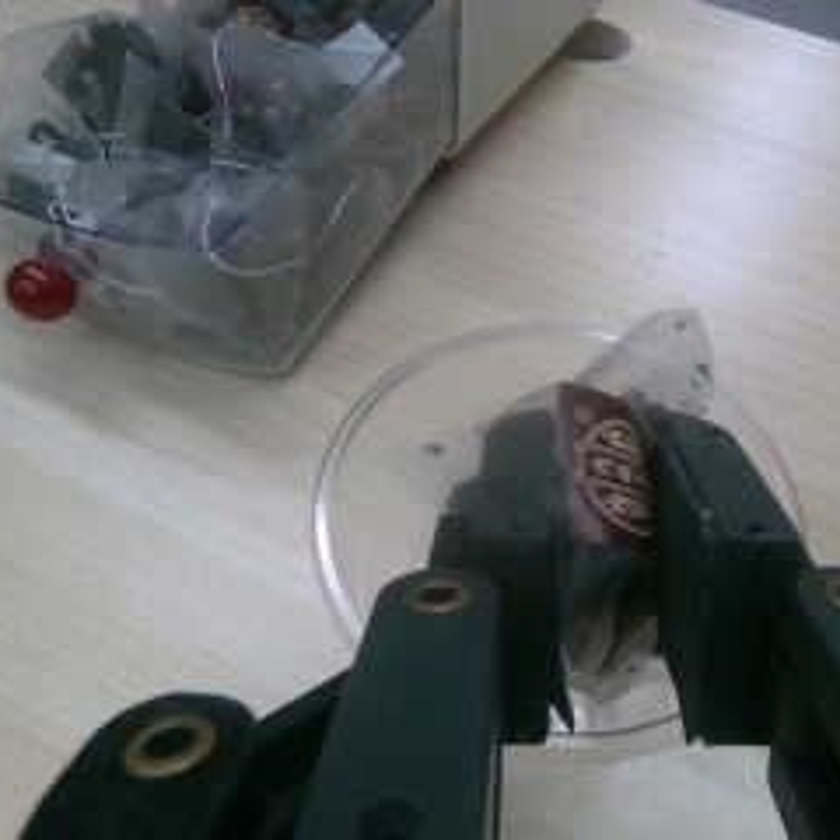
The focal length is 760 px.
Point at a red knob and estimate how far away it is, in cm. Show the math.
Position in the image: (40, 285)
Edges: (19, 313), (61, 271)
Span in the image = sqrt((61 - 19)**2 + (313 - 271)**2) = 59 px
Actual span ~ 1.6 cm
Distance from the camera = focal length * actual span / span in the image = 760 * 1.6 / 59 = 20.6 cm
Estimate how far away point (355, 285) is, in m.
0.267
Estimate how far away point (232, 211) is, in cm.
19.8
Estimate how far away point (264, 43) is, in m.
0.228
